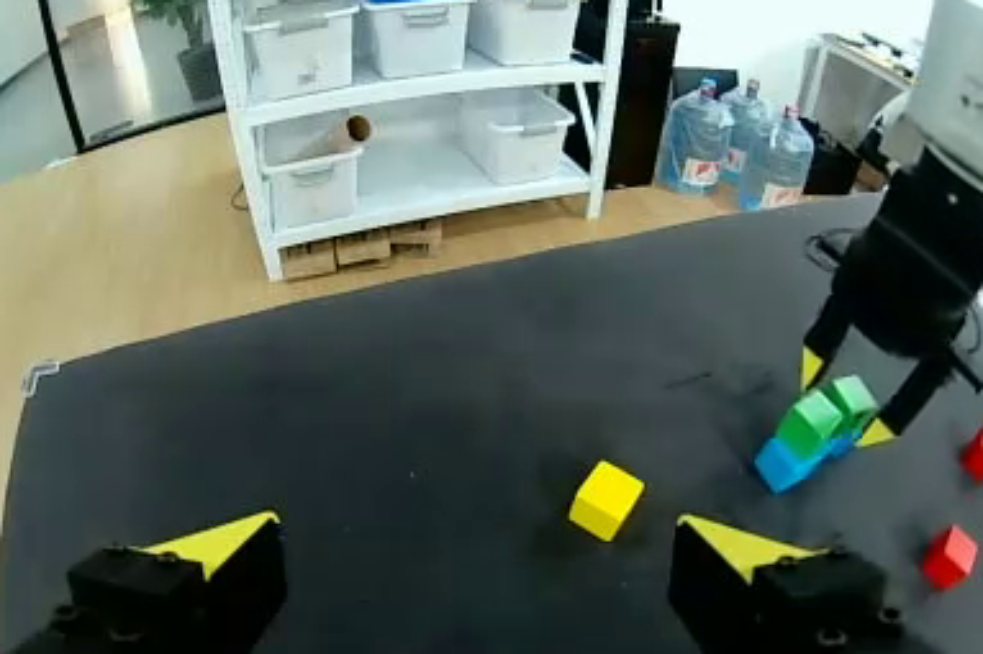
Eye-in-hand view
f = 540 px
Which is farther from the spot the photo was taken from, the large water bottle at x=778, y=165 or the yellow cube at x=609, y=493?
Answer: That's the large water bottle.
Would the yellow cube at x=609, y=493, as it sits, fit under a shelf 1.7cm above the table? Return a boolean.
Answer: false
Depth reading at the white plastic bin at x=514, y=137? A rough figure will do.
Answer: It's about 158cm away.
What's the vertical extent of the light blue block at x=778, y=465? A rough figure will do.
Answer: It's 3cm tall.
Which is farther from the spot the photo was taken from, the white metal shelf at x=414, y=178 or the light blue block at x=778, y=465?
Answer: I'd go with the white metal shelf.
